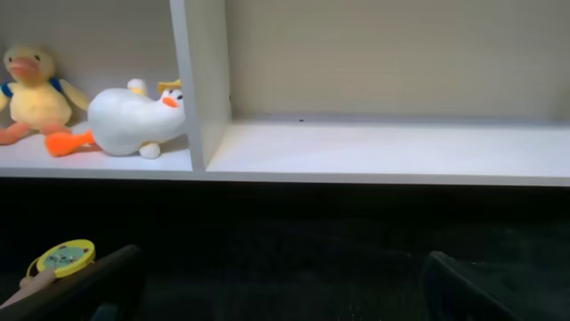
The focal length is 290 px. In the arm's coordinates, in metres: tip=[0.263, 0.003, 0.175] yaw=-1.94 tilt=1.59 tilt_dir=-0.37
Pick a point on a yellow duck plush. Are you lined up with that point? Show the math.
Yellow duck plush: at (40, 110)
Going straight down, the gripper lands: below the image
Error right in the image ≈ -0.308 m
Error up in the image ≈ 0.268 m
Image right, in the arm's axes = (cos(yaw), sin(yaw)) = (cos(-1.94), sin(-1.94)) = (-0.361, -0.933)
Image up, in the arm's axes = (-sin(yaw), cos(yaw)) = (0.933, -0.361)
Move = error right * image right + error up * image up = -0.308 * (-0.361, -0.933) + 0.268 * (0.933, -0.361) = (0.361, 0.191) m
Goal = tip + move = (0.263, 0.003) + (0.361, 0.191) = (0.624, 0.194) m
Length of the move = sqrt(0.361^2 + 0.191^2) = 0.408 m
Lined up (within 0.02 m)? 0.408 >= 0.02, so no
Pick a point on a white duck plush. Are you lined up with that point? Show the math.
White duck plush: at (135, 123)
Going straight down, the gripper lands: below the image
Error right in the image ≈ -0.159 m
Error up in the image ≈ 0.208 m
Image right, in the arm's axes = (cos(yaw), sin(yaw)) = (cos(-1.94), sin(-1.94)) = (-0.361, -0.933)
Image up, in the arm's axes = (-sin(yaw), cos(yaw)) = (0.933, -0.361)
Move = error right * image right + error up * image up = -0.159 * (-0.361, -0.933) + 0.208 * (0.933, -0.361) = (0.251, 0.073) m
Goal = tip + move = (0.263, 0.003) + (0.251, 0.073) = (0.514, 0.076) m
Length of the move = sqrt(0.251^2 + 0.073^2) = 0.261 m
Lined up (within 0.02 m)? 0.261 >= 0.02, so no
